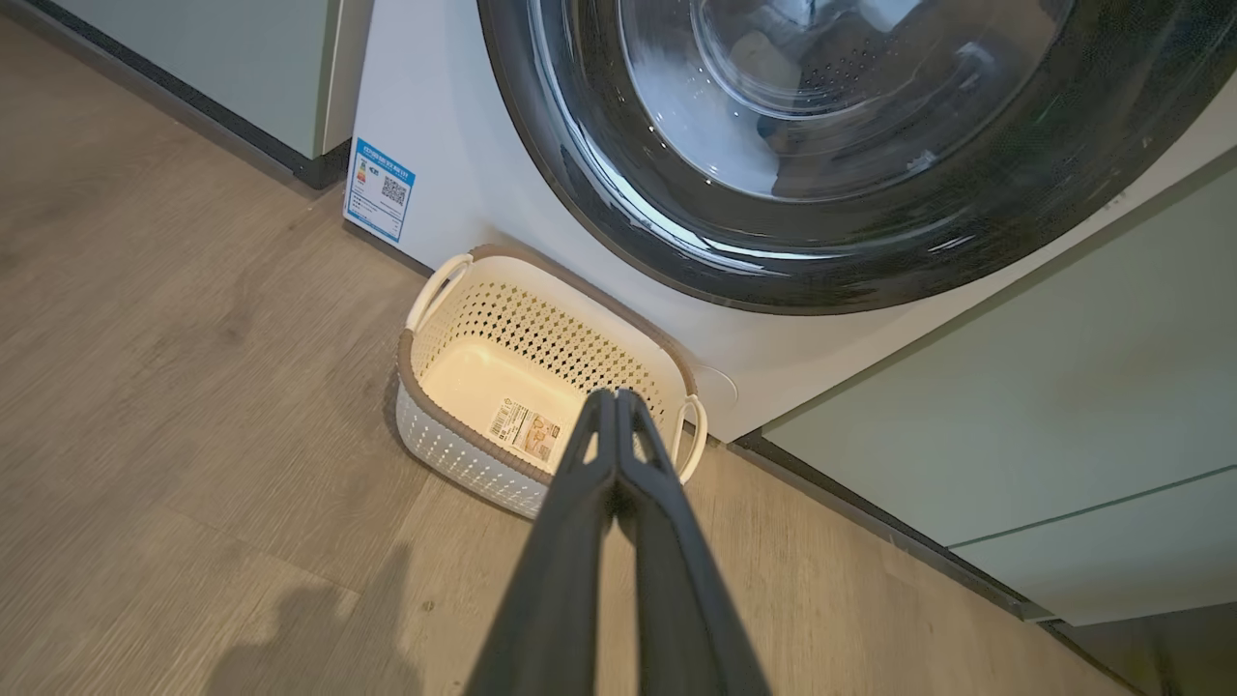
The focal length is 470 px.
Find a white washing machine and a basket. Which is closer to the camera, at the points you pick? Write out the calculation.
White washing machine: pixel (800, 167), depth ≈ 39.2 cm
Basket: pixel (517, 339), depth ≈ 58.8 cm
Depths: 39.2 < 58.8
Closer: white washing machine
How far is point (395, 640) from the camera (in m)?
0.393
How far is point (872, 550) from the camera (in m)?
0.776
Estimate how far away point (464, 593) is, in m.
0.437
